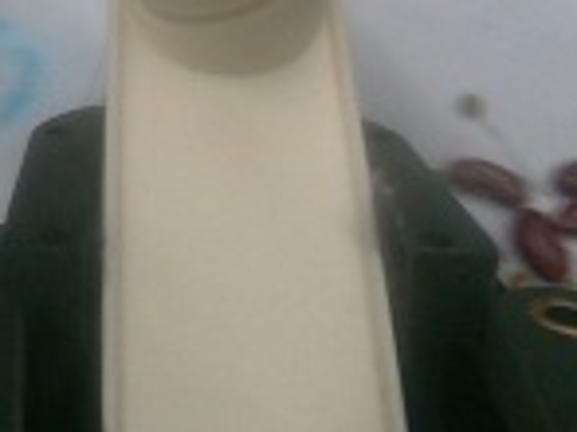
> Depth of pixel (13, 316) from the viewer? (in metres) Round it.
0.07 m.
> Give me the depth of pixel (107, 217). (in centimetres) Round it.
9 cm.
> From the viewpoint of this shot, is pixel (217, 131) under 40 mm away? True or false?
False.
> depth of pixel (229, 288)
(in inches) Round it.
3 in.
